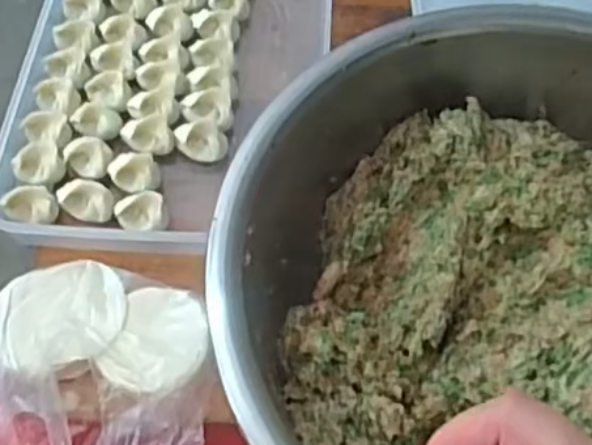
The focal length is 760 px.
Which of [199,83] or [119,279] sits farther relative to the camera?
[199,83]

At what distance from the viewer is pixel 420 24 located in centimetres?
51.7

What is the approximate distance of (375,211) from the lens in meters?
0.523

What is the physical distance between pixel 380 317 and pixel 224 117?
0.702 feet

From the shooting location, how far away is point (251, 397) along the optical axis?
40.2 centimetres

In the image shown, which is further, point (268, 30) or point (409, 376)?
point (268, 30)

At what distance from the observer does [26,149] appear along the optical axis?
60.8cm

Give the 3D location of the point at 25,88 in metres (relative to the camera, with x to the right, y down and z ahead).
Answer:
(-0.226, -0.113, 0.635)

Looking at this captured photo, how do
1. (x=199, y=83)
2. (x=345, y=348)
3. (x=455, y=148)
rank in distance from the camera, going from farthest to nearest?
1. (x=199, y=83)
2. (x=455, y=148)
3. (x=345, y=348)

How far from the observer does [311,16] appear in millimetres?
720

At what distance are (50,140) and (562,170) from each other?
392mm

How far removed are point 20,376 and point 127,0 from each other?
366 millimetres

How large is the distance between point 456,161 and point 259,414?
9.24 inches

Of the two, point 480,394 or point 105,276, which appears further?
point 105,276

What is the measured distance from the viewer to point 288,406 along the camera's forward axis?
45.3 cm

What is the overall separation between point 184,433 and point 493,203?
0.252 meters

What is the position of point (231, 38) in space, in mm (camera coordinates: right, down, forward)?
(-57, -165, 672)

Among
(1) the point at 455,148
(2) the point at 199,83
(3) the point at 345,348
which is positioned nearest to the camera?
(3) the point at 345,348

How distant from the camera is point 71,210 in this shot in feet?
1.942

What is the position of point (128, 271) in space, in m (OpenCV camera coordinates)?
(-0.122, 0.035, 0.561)

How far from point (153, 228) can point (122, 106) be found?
0.399 ft

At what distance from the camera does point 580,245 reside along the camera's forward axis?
0.502 metres

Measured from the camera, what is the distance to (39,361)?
0.520m
